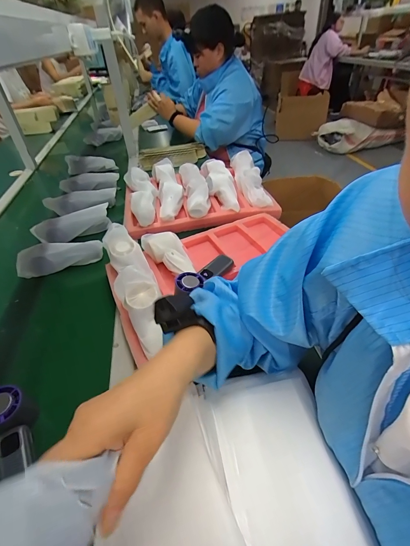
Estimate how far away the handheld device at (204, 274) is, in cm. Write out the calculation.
Endpoints: (175, 288), (233, 260)
True size ≈ 12.4 cm
Apparent size = √((233 − 175)² + (288 − 260)²) = 64 px
Focal length ≈ 280 px
Distance = focal length × true size ÷ apparent size = 280 × 12.4 ÷ 64 = 54.2 cm
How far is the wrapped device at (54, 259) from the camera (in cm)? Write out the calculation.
Endpoints: (16, 265), (102, 247)
True size ≈ 20.7 cm
Apparent size = √((102 − 16)² + (265 − 247)²) = 88 px
Distance = focal length × true size ÷ apparent size = 280 × 20.7 ÷ 88 = 65.9 cm
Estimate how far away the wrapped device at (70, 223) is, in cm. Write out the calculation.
Endpoints: (31, 233), (107, 211)
True size ≈ 20.9 cm
Apparent size = √((107 − 31)² + (233 − 211)²) = 79 px
Distance = focal length × true size ÷ apparent size = 280 × 20.9 ÷ 79 = 74.1 cm
